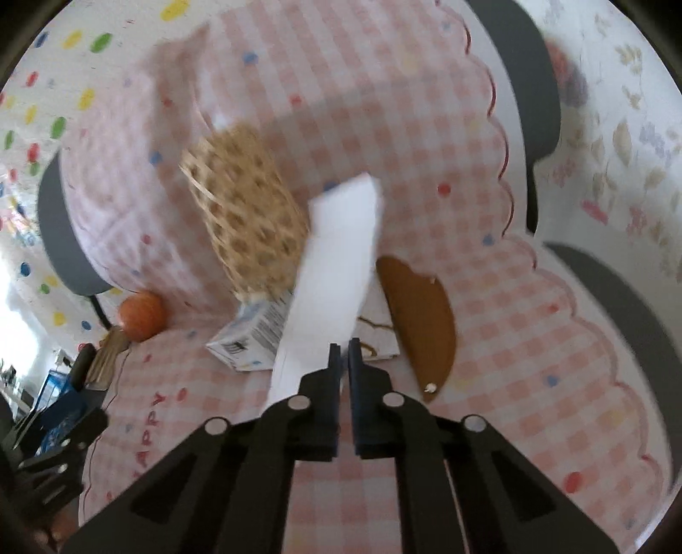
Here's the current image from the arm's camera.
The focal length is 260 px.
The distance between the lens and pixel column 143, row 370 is 9.9 in.
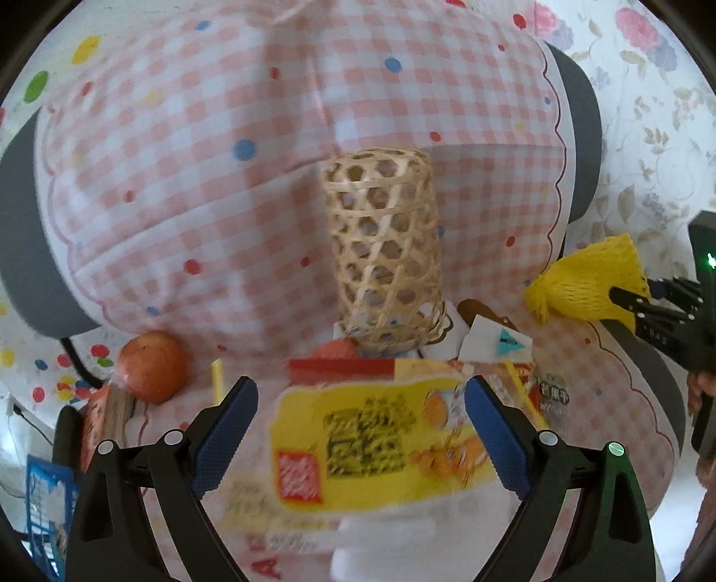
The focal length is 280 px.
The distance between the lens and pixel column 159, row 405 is 8.6 in.
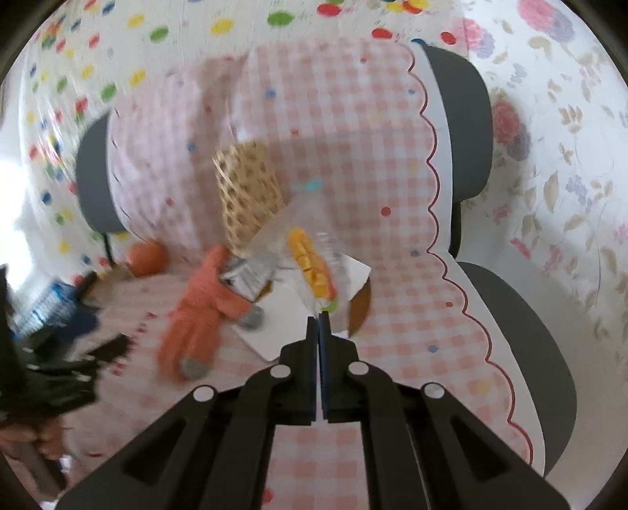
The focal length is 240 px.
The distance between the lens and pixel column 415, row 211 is 12.8 in.
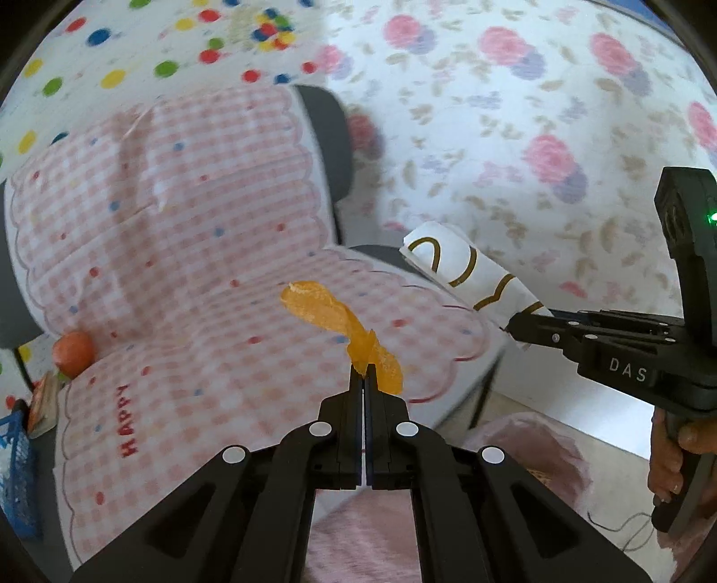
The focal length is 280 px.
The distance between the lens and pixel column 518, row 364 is 26.6 in.
